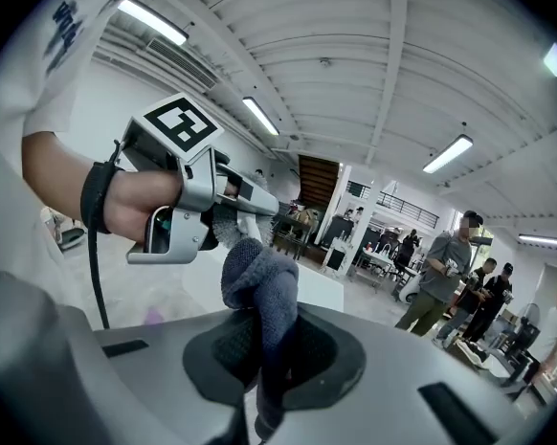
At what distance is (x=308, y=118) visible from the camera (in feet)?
8.44

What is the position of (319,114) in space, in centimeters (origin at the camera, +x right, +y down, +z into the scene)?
(75.9, -205.1, 234.1)

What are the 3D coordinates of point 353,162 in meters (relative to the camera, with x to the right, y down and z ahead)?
(1.928, -1.574, 3.358)

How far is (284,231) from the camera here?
423.5cm

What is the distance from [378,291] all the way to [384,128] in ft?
11.36

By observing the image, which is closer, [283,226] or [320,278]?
[320,278]

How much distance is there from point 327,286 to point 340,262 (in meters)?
2.02

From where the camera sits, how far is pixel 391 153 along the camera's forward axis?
8.114 feet

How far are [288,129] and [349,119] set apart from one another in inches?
55.38

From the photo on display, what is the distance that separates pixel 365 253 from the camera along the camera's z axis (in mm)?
3180

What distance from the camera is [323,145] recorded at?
3600 millimetres

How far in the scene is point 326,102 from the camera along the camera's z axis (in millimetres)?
1953

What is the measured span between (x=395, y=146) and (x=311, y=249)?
10.082ft

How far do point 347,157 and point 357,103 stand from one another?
5.965ft

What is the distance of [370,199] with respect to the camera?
321.9cm

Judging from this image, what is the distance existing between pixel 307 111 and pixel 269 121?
29.52 inches

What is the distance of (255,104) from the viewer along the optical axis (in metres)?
1.98

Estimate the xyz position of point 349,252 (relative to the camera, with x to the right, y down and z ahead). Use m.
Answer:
(1.602, 0.656, 3.007)

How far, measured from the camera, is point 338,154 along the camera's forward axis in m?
3.49
